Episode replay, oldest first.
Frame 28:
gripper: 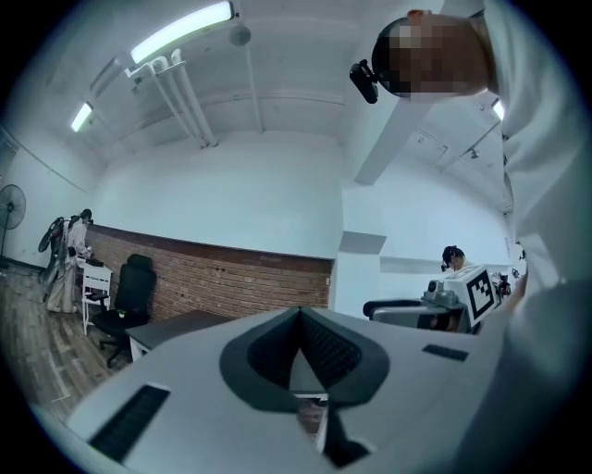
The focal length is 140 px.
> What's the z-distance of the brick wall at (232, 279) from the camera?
4.2 feet.
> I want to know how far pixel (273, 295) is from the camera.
4.1 feet.
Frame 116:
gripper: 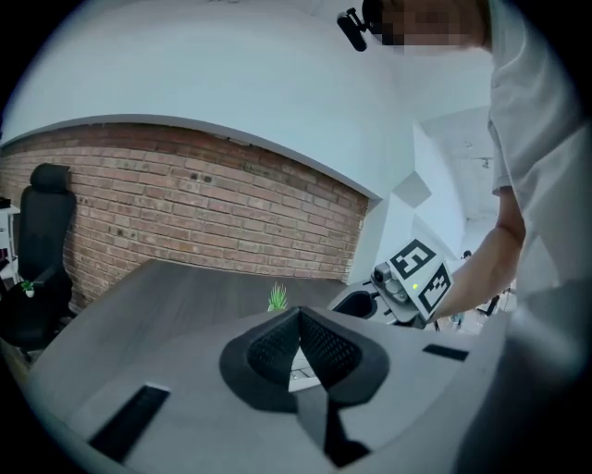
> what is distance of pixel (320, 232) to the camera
2.9 feet.
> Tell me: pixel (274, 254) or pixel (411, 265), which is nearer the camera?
Pixel (411, 265).
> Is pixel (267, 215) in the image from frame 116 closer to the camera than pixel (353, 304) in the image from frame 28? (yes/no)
Yes.
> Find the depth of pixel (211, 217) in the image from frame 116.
2.1 feet.
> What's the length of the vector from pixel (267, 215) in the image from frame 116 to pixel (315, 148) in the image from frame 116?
1.4 feet.
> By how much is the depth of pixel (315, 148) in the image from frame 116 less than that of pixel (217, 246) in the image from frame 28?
2.4 feet.
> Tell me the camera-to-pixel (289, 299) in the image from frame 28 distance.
4.1 feet.
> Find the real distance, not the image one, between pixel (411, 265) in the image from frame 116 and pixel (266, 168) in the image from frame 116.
2.5 feet.
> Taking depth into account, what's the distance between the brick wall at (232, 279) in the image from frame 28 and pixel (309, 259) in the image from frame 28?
2.6 feet.
